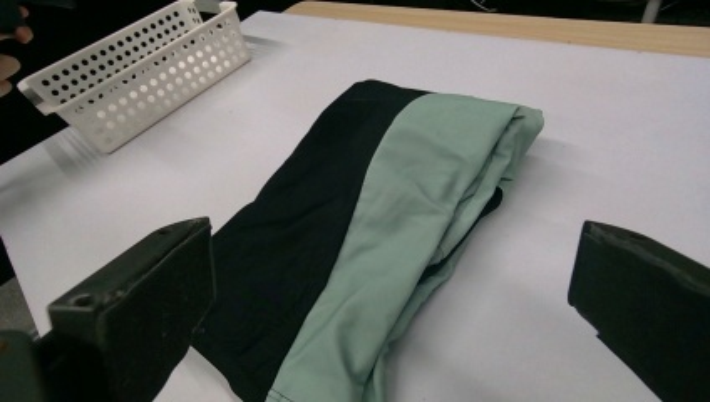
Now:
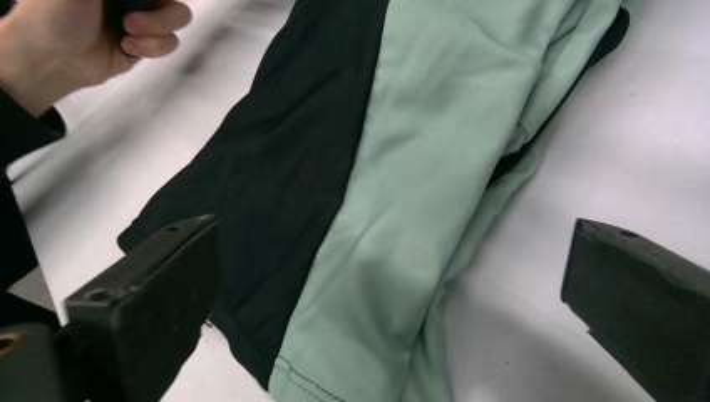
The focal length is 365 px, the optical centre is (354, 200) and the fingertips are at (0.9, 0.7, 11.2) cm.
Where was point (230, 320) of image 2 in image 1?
[233, 363]
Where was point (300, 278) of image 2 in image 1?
[292, 334]
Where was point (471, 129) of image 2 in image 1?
[411, 247]
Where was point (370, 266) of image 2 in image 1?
[343, 327]
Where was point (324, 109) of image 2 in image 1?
[319, 222]
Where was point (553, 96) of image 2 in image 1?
[459, 233]
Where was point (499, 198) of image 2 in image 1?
[425, 291]
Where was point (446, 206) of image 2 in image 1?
[392, 293]
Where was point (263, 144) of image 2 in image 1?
[272, 239]
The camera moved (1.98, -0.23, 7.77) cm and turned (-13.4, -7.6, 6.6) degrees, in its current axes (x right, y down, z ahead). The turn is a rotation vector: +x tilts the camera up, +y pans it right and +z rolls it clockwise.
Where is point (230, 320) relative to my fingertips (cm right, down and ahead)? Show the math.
Match in image 1: (233, 363)
Lens distortion: small
With the camera's turn undone = (233, 363) rotated by (13.4, 7.6, -6.6) degrees = (304, 274)
Shift in x = 304 − 230 = 74 px
Pixels from centre = 304 − 354 = -50 px
Depth = (focal length × move right − pixels from centre × move ahead) / shift = (365 × 1.98 − (-50) × 7.77) / 74 = (722.7 − (-388.5)) / 74 = 1111.2 / 74 = 15.0 cm
Right of the camera = (x − centre x) × depth / focal length = (230 − 354) × 15.0 / 365 = -5.1 cm
Down from the camera = (y − centre y) × depth / focal length = (320 − 200) × 15.0 / 365 = 4.9 cm
Offset = (right, down, depth) − fingertips = (-5.1, 4.9, 15.0) − (0.9, 0.7, 11.2) = (-6.0, 4.2, 3.8) cm
Would closing now pinch that exact spot? no
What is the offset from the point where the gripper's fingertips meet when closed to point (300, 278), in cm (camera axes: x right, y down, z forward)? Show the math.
Match in image 1: (292, 334)
Lens distortion: small
With the camera's turn undone = (292, 334) rotated by (13.4, 7.6, -6.6) degrees = (353, 245)
Shift in x = 353 − 300 = 53 px
Pixels from centre = 353 − 354 = -1 px
Depth = (focal length × move right − pixels from centre × move ahead) / shift = (365 × 1.98 − (-1) × 7.77) / 53 = (722.7 − (-7.77)) / 53 = 730.47 / 53 = 13.8 cm
Right of the camera = (x − centre x) × depth / focal length = (300 − 354) × 13.8 / 365 = -2.0 cm
Down from the camera = (y − centre y) × depth / focal length = (278 − 200) × 13.8 / 365 = 2.9 cm
Offset = (right, down, depth) − fingertips = (-2.0, 2.9, 13.8) − (0.9, 0.7, 11.2) = (-2.9, 2.2, 2.6) cm
Would closing now pinch that exact spot? no
